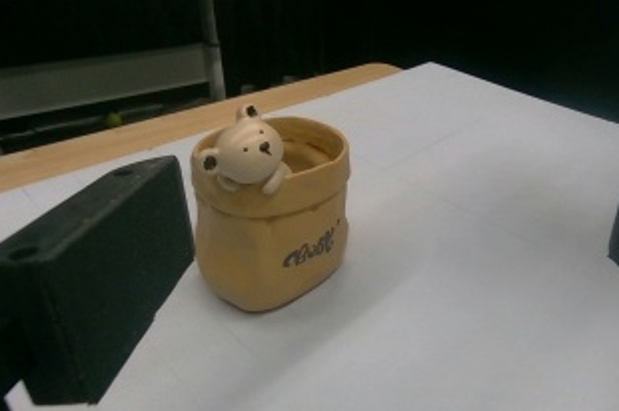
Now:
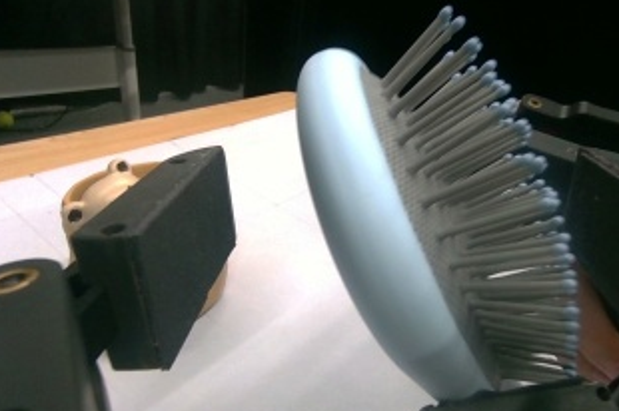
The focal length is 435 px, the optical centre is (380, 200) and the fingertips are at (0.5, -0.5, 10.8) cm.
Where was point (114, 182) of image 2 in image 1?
[245, 127]
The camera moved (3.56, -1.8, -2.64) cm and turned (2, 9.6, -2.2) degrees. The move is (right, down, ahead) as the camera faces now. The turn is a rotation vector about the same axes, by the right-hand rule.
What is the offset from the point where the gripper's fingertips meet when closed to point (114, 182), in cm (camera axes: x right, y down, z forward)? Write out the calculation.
In image 1: (245, 127)
Lens distortion: small
With the camera's turn undone = (245, 127) rotated by (-2, -9.6, 2.2) degrees = (164, 131)
Shift in y = 131 - 182 = -51 px
Pixels from centre = 131 - 200 = -69 px
Depth = (focal length * move down - pixels from centre * move ahead) / shift = (435 * (-1.8) - (-69) * (-2.64)) / (-51) = (-783 - 182.16) / (-51) = -965.16 / (-51) = 18.9 cm
Right of the camera = (x - centre x) * depth / focal length = (114 - 380) * 18.9 / 435 = -11.6 cm
Down from the camera = (y - centre y) * depth / focal length = (182 - 200) * 18.9 / 435 = -0.8 cm
Offset = (right, down, depth) - fingertips = (-11.6, -0.8, 18.9) - (0.5, -0.5, 10.8) = (-12.1, -0.3, 8.1) cm
Between the fingers? no
